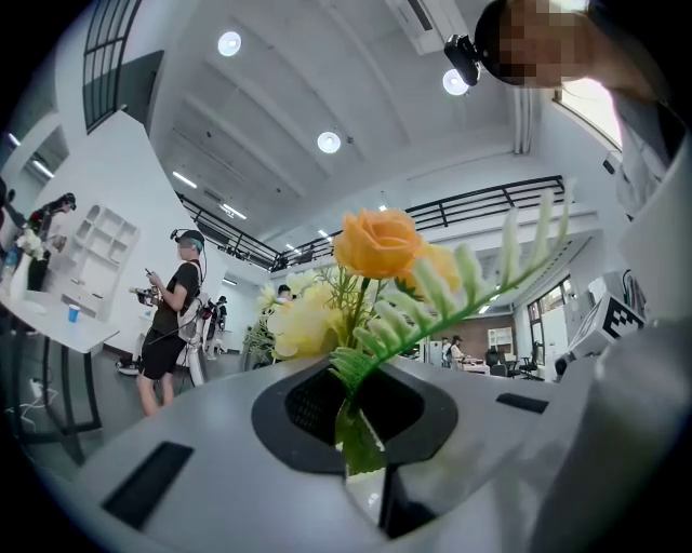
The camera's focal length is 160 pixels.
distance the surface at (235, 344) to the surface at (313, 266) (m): 3.78
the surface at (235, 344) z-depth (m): 4.51
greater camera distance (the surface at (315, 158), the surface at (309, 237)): surface at (309, 237)
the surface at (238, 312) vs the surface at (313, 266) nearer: surface at (313, 266)
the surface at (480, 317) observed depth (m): 5.47
